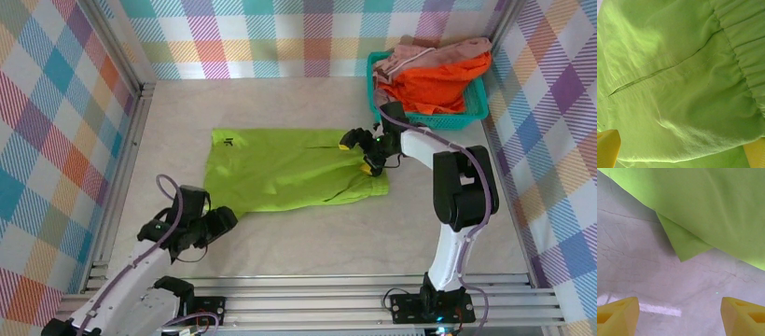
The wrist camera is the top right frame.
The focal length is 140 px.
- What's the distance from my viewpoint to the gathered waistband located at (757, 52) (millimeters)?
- The depth is 64 mm.
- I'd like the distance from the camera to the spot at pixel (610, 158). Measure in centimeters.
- Roughly 8.1 cm.
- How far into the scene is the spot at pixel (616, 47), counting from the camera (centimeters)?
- Somewhere near 14.0 cm.
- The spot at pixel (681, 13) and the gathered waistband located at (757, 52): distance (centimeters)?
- About 4.8 cm, straight-line.
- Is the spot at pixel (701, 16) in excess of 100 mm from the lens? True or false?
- False
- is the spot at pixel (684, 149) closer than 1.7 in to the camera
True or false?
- False
